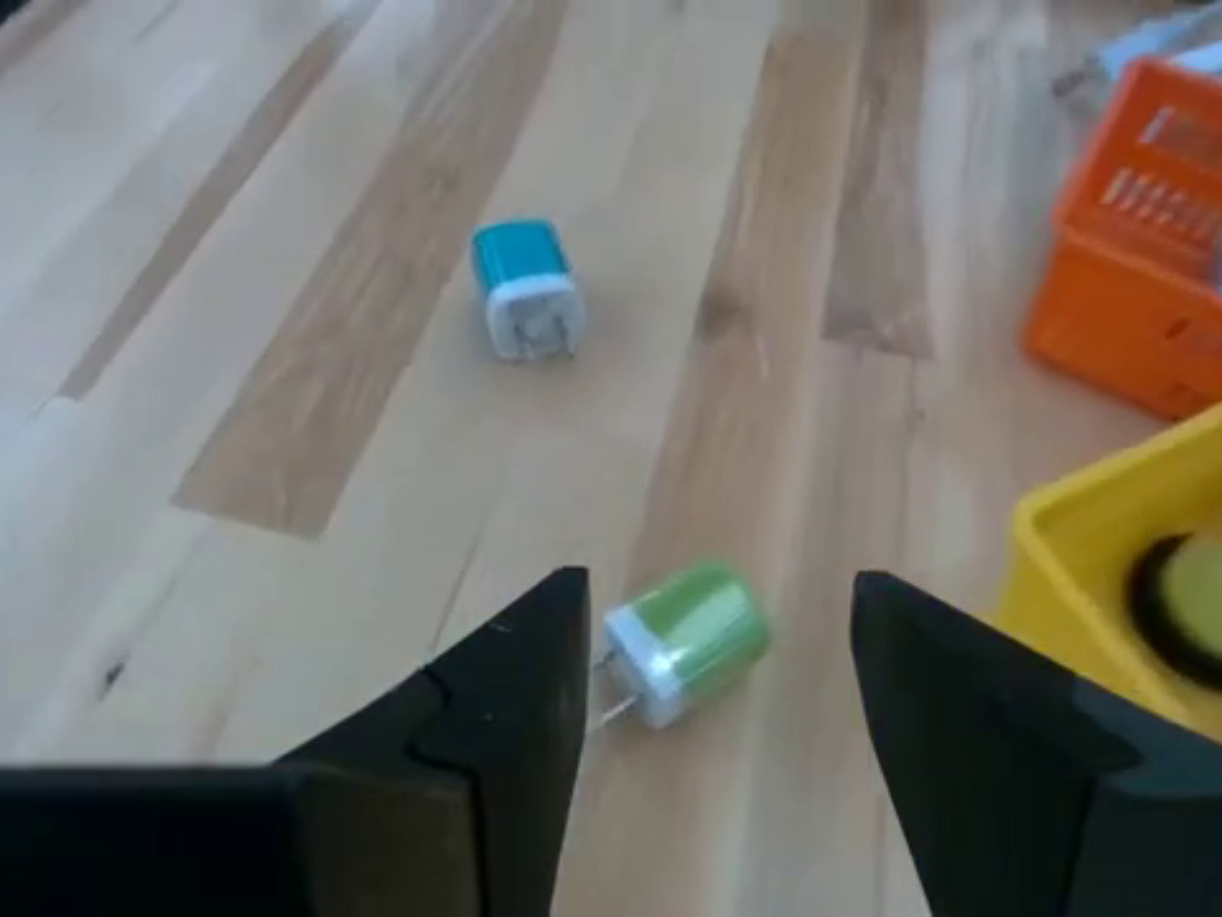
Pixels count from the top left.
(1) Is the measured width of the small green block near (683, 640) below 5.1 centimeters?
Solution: yes
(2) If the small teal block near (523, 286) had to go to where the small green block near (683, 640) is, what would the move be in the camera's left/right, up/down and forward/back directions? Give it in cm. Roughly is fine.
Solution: 5 centimeters right, then 10 centimeters down, then 6 centimeters back
